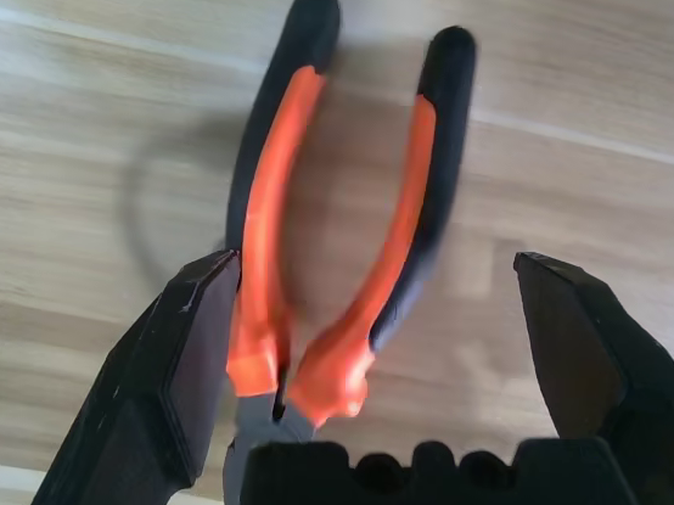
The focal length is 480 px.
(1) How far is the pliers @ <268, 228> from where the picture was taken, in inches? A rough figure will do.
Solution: About 5 inches from the camera.
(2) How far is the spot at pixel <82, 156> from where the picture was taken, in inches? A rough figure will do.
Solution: About 5 inches from the camera.
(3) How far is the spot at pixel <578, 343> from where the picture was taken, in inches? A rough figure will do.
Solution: About 4 inches from the camera.
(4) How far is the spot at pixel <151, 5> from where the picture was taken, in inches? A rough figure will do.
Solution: About 5 inches from the camera.
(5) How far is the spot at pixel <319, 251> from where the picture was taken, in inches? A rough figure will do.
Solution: About 5 inches from the camera.
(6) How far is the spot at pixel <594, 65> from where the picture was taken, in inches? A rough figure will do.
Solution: About 5 inches from the camera.
